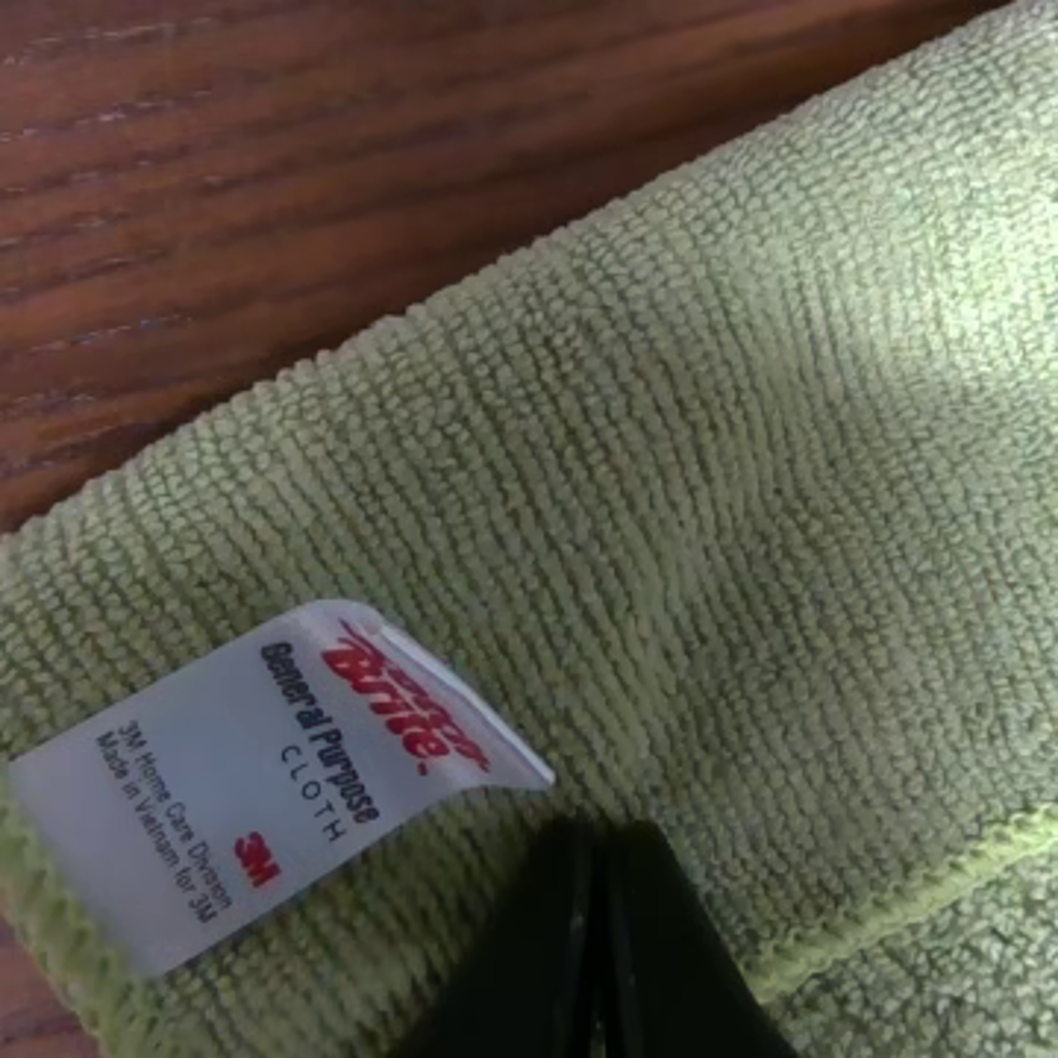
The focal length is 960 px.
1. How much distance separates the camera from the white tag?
9 cm
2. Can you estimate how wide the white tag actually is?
2 cm
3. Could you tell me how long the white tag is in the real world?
4 cm
